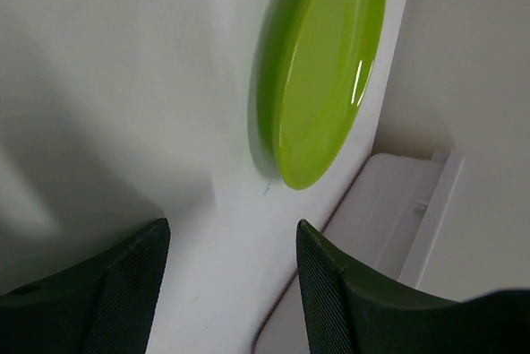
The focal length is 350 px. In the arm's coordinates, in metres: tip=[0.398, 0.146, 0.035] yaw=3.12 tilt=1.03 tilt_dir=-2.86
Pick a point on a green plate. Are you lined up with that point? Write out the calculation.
Green plate: pixel (324, 33)
Going straight down, the gripper lands at: (184, 205)
Offset right in the image ≈ 0.121 m
Offset up in the image ≈ 0.053 m
Image right, in the arm's axes = (cos(yaw), sin(yaw)) = (cos(3.12), sin(3.12)) = (-1.000, 0.022)
Image up, in the arm's axes = (-sin(yaw), cos(yaw)) = (-0.022, -1.000)
Move = offset right * image right + offset up * image up = 0.121 * (-1.000, 0.022) + 0.053 * (-0.022, -1.000) = (-0.122, -0.050) m
Target = tip + move = (0.398, 0.146) + (-0.122, -0.050) = (0.276, 0.096) m
Distance to move = sqrt((-0.122)^2 + (-0.050)^2) = 0.132 m
Lined up (within 0.02 m)? 0.132 >= 0.02, so no
